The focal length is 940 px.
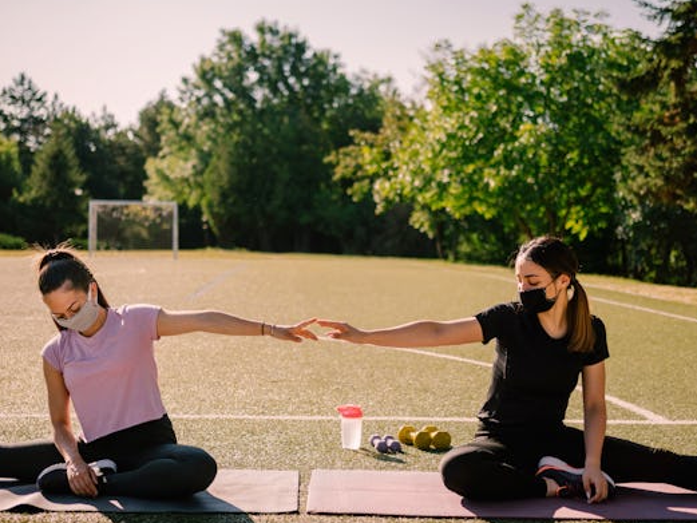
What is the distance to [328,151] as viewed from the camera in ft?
226

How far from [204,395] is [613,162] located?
28684mm

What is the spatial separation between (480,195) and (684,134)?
45.7ft

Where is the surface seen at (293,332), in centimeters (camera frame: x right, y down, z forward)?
(-28, 36, 482)

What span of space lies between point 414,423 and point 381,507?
7.69 ft

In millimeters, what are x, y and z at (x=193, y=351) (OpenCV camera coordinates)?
(-1810, 1045, 10919)

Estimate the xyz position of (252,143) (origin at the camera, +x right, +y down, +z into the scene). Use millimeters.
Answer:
(-6934, -8471, 67480)

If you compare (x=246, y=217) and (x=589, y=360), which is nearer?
(x=589, y=360)

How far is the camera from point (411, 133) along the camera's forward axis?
39.1m

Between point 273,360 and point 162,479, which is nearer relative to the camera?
point 162,479

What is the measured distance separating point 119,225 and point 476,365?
36.9 meters

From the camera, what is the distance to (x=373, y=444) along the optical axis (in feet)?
19.4

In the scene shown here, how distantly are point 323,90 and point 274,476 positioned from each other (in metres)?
68.7

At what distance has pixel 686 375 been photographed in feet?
31.2

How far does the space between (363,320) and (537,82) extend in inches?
871

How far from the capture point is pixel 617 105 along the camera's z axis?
3275cm

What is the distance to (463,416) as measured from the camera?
722 centimetres

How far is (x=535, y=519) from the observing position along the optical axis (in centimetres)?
450

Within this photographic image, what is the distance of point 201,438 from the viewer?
6.25 meters

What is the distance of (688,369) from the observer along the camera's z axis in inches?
389

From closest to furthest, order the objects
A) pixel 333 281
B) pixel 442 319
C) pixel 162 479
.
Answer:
pixel 162 479 → pixel 442 319 → pixel 333 281

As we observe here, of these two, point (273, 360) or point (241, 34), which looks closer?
point (273, 360)

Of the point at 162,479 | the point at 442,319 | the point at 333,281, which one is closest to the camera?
the point at 162,479
